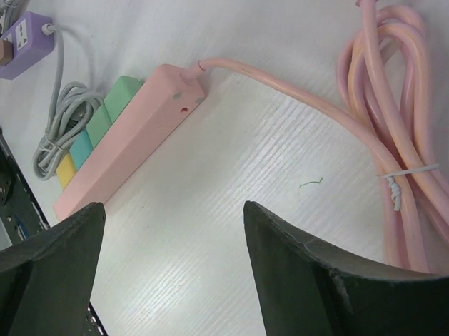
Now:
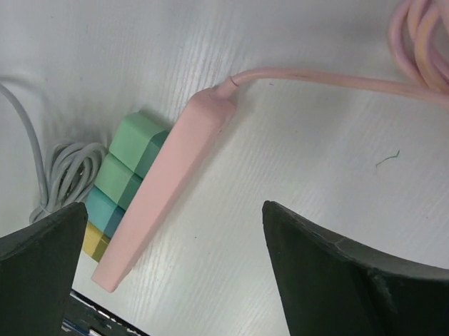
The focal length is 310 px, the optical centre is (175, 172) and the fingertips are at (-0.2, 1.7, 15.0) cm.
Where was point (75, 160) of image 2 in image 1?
[75, 100]
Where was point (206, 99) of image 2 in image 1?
[175, 75]
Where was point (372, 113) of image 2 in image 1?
[310, 132]
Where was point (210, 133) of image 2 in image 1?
[164, 101]
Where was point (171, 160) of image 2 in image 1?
[131, 117]
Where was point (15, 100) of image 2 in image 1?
[62, 45]
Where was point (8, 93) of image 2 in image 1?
[61, 39]
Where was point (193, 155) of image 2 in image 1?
[148, 118]
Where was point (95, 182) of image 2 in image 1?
[86, 126]
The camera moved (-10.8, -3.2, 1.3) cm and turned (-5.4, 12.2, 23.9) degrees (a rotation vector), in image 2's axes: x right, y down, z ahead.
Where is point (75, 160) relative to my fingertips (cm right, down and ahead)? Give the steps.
Match in image 1: (75, 100)
Lens distortion: small
Without the rotation = (75, 100) rotated by (5.4, -12.2, -23.9) degrees = (-37, 128)
Shift in x = -37 − 75 = -112 px
Pixels from centre = -37 − 175 = -212 px
Depth = (focal length × move right − pixels from centre × move ahead) / shift = (310 × (-10.8) − (-212) × 1.3) / (-112) = (-3348 − (-275.6)) / (-112) = -3072.4 / (-112) = 27.4 cm
Right of the camera = (x − centre x) × depth / focal length = (75 − 175) × 27.4 / 310 = -8.8 cm
Down from the camera = (y − centre y) × depth / focal length = (160 − 172) × 27.4 / 310 = -1.1 cm
From the fingertips = (right, down, depth) − fingertips = (-8.8, -1.1, 27.4) − (-0.2, 1.7, 15.0) = (-8.6, -2.8, 12.4) cm
Between the fingers? no
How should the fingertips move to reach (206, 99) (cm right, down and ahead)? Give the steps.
Match in image 1: (175, 75)
Lens distortion: small
Without the rotation = (175, 75) rotated by (5.4, -12.2, -23.9) degrees = (60, 62)
Shift in x = 60 − 206 = -146 px
Pixels from centre = 60 − 175 = -115 px
Depth = (focal length × move right − pixels from centre × move ahead) / shift = (310 × (-10.8) − (-115) × 1.3) / (-146) = (-3348 − (-149.5)) / (-146) = -3198.5 / (-146) = 21.9 cm
Right of the camera = (x − centre x) × depth / focal length = (206 − 175) × 21.9 / 310 = 2.2 cm
Down from the camera = (y − centre y) × depth / focal length = (99 − 172) × 21.9 / 310 = -5.2 cm
From the fingertips = (right, down, depth) − fingertips = (2.2, -5.2, 21.9) − (-0.2, 1.7, 15.0) = (2.4, -6.9, 6.9) cm
Between the fingers? no
